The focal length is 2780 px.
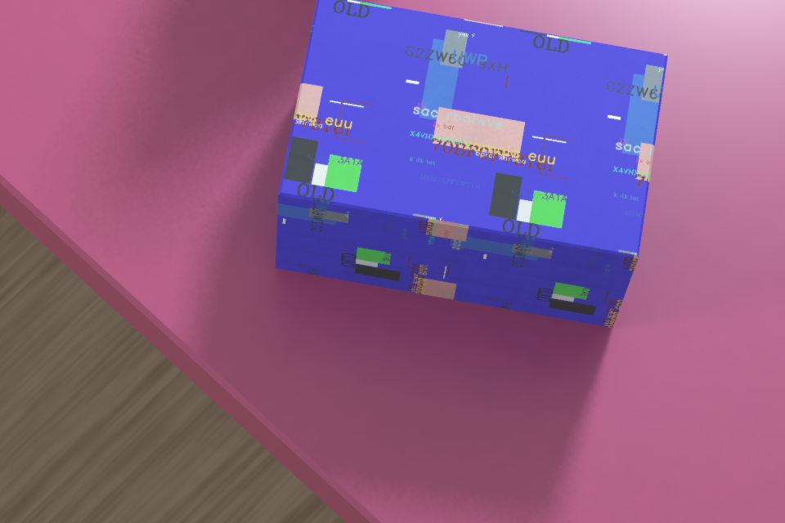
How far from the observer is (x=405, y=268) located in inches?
37.93

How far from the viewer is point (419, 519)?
954 millimetres

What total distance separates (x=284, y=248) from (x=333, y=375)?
48 mm

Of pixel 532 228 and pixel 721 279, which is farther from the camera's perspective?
pixel 721 279

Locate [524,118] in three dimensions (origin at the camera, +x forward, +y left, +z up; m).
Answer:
(0.936, -0.045, 0.048)

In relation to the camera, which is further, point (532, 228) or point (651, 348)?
point (651, 348)

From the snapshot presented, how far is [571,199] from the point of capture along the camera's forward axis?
3.039 feet

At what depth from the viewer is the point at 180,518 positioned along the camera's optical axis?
185.9 centimetres

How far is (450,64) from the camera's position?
3.092 feet

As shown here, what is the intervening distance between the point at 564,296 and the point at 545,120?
6.6 centimetres

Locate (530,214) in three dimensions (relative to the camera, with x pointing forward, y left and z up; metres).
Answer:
(0.924, -0.046, 0.016)

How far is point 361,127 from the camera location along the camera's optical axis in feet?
3.057

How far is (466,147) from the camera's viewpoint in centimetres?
93.1

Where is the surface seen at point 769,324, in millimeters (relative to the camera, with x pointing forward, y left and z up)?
(987, -134, -23)

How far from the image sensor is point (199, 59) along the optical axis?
1.013 meters

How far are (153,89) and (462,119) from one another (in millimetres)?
133

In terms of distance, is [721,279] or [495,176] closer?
[495,176]

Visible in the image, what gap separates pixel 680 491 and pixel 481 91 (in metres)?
0.156

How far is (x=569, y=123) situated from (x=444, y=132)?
0.043 meters

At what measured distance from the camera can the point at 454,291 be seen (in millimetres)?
976

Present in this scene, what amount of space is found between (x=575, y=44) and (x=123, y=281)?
0.590 ft
